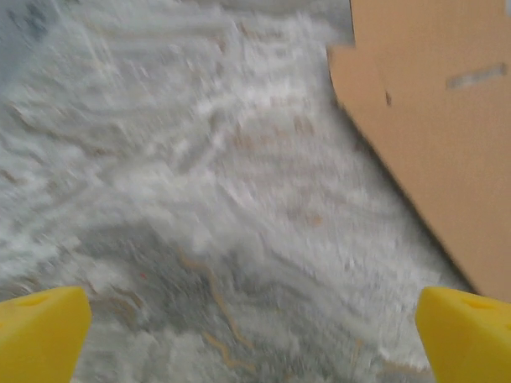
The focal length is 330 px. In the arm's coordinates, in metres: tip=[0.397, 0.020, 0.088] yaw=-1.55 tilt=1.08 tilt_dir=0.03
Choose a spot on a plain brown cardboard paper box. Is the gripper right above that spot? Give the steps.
Plain brown cardboard paper box: at (428, 34)
Spot straight below the gripper: (253, 352)
Error right in the picture ≈ 0.157 m
Error up in the picture ≈ 0.253 m
Picture right, in the arm's axes = (cos(yaw), sin(yaw)) = (cos(-1.55), sin(-1.55)) = (0.021, -1.000)
Picture up, in the arm's axes = (-sin(yaw), cos(yaw)) = (1.000, 0.021)
Move = error right * picture right + error up * picture up = 0.157 * (0.021, -1.000) + 0.253 * (1.000, 0.021) = (0.256, -0.152) m
Goal = tip + move = (0.397, 0.020) + (0.256, -0.152) = (0.653, -0.132) m
Length of the move = sqrt(0.256^2 + (-0.152)^2) = 0.298 m
Lined up (within 0.02 m)? 0.298 >= 0.02, so no
